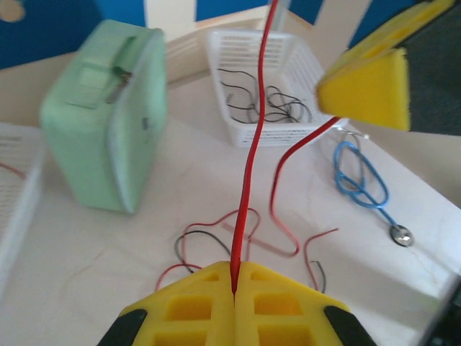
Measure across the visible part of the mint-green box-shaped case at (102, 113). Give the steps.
Actual size ≈ 29.2 cm
Opposite edges: (85, 206), (120, 22)
Size in pixels = √((120 - 85)² + (206 - 22)²) = 187 px
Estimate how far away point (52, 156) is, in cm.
52.8
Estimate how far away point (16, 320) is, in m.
0.38
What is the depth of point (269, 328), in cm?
5.8
